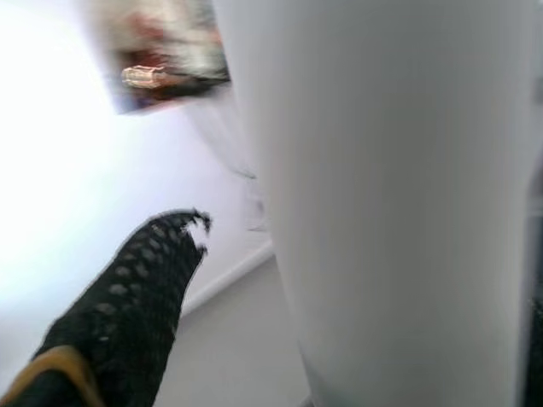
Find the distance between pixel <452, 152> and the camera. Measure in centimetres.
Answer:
9.9 centimetres.
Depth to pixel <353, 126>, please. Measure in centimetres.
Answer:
9.5 centimetres.
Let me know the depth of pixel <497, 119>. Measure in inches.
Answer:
3.8 inches.
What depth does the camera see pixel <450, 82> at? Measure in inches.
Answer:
3.5 inches.
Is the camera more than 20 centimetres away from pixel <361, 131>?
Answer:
No.
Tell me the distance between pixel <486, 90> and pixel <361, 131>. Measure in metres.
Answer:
0.035 metres.
